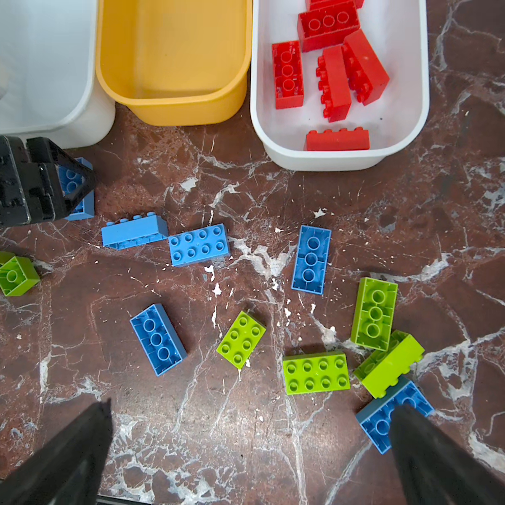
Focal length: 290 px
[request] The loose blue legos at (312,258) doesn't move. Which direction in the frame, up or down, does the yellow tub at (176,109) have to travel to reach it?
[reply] down
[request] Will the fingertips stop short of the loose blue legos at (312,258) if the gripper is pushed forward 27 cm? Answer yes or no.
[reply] No.
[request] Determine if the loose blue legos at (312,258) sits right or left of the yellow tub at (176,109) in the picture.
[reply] right
